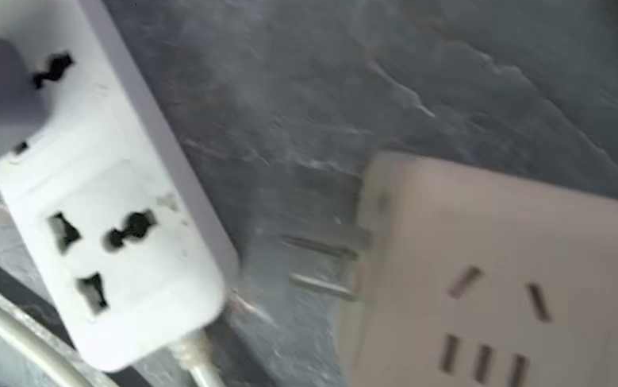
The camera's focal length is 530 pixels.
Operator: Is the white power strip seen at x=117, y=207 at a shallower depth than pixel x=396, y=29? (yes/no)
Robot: Yes
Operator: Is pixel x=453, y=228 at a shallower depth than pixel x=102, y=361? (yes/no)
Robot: Yes
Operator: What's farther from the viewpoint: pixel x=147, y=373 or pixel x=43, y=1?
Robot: Pixel x=147, y=373
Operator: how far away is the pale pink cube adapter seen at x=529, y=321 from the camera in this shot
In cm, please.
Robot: 12.9 cm
